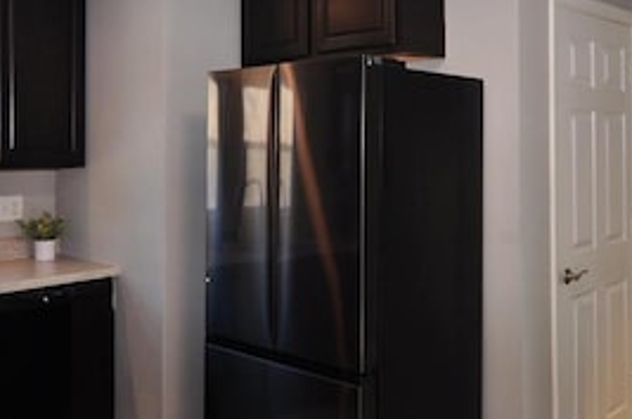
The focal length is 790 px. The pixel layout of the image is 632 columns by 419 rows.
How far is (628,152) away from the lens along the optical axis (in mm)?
3699

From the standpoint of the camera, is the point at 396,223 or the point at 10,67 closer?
the point at 396,223

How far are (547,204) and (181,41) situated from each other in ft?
5.40

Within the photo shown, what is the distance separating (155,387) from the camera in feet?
11.2

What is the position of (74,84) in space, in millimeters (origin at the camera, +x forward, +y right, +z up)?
(3680, -1120, 588)

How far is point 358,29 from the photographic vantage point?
10.0 ft

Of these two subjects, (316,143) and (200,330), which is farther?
(200,330)

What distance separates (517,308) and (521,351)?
0.16 metres

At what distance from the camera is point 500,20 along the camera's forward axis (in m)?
2.92

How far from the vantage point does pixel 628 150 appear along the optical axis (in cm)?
370

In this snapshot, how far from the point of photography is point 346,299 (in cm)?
256

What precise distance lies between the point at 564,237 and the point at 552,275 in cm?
18

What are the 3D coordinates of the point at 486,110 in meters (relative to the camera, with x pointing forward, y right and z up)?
(2.99, 0.65, 0.38)

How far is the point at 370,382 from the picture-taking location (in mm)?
2558

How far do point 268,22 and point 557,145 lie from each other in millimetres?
1327

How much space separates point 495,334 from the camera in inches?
119

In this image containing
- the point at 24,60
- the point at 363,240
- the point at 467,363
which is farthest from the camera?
the point at 24,60

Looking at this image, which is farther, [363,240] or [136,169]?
[136,169]

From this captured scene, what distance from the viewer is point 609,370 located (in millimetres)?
3565

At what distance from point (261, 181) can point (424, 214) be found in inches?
22.8

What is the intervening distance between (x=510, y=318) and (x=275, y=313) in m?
0.89

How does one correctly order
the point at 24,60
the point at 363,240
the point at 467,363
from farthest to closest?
the point at 24,60
the point at 467,363
the point at 363,240

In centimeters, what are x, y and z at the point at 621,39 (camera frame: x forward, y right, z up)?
(359, 142, 79)
